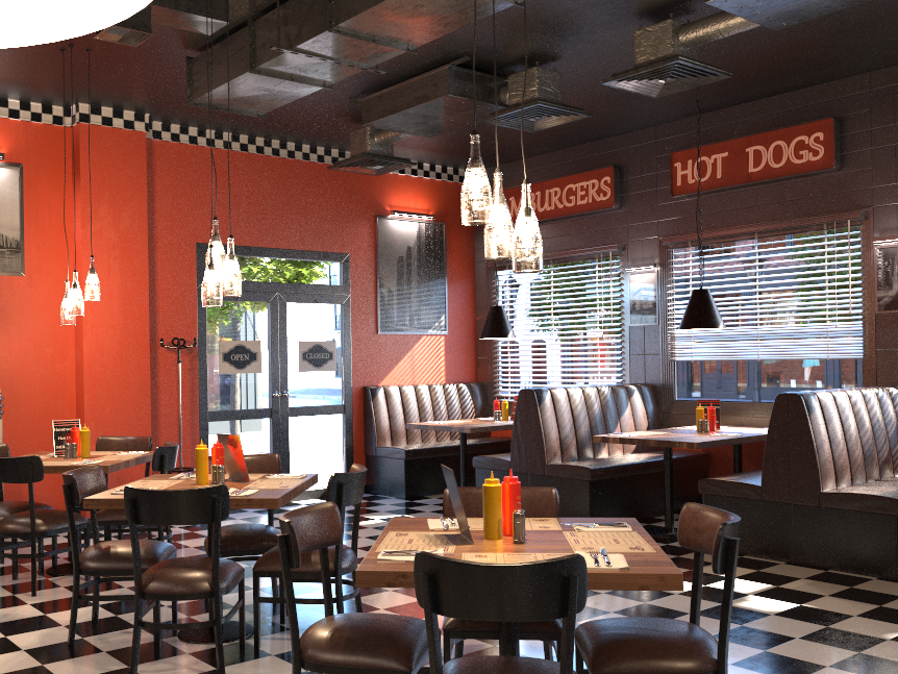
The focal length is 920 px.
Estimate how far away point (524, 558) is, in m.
2.87
